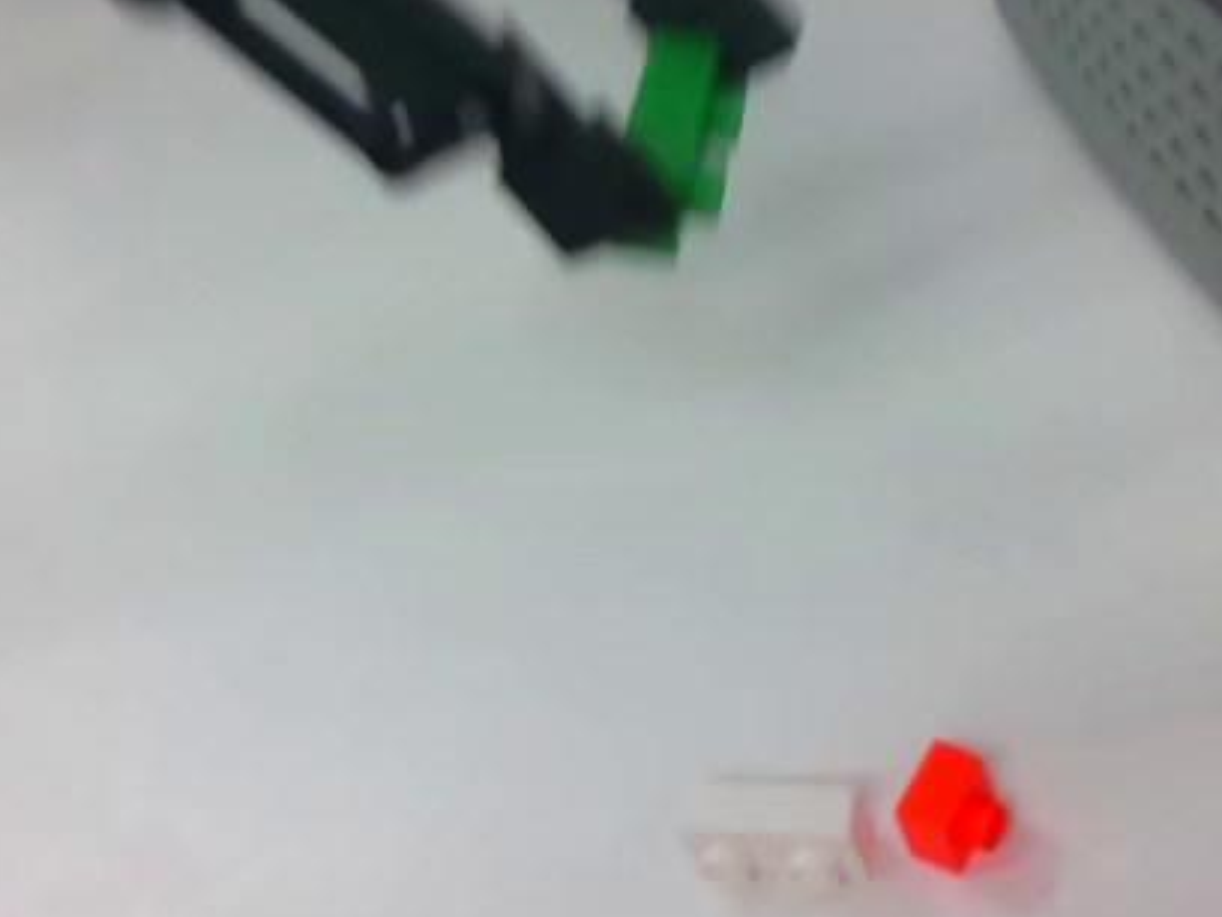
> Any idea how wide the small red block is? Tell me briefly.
1.8 cm
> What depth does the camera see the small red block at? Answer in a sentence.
The depth is 30.1 cm.
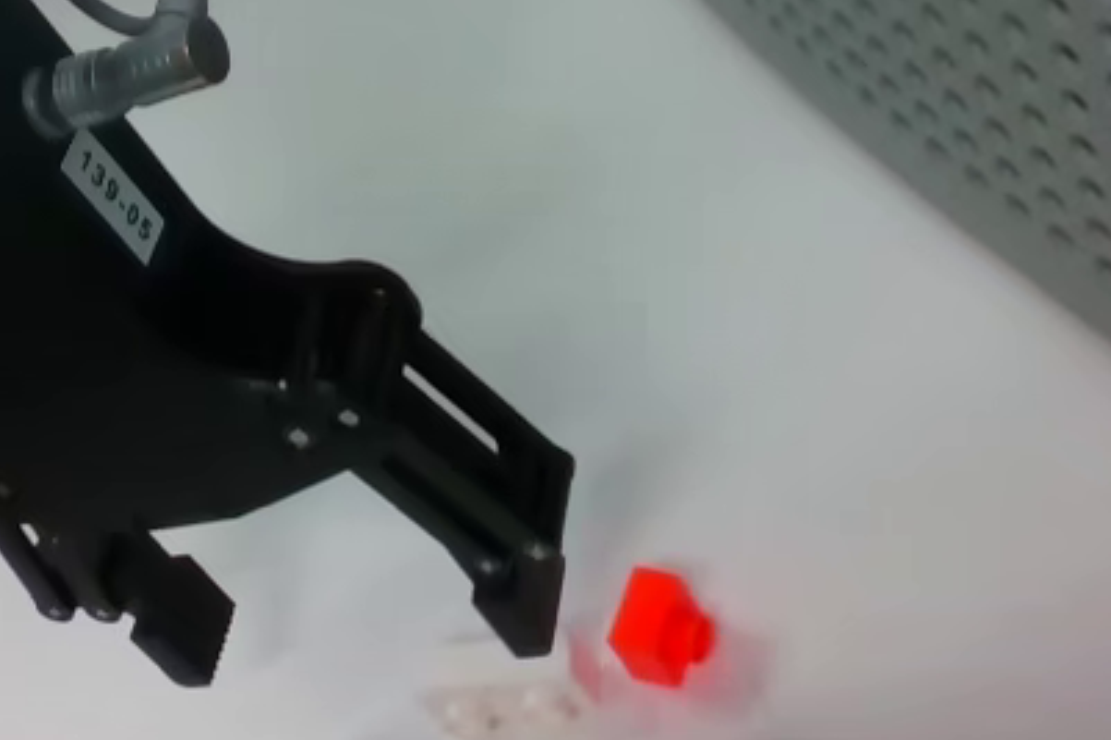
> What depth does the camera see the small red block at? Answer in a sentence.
The depth is 29.9 cm.
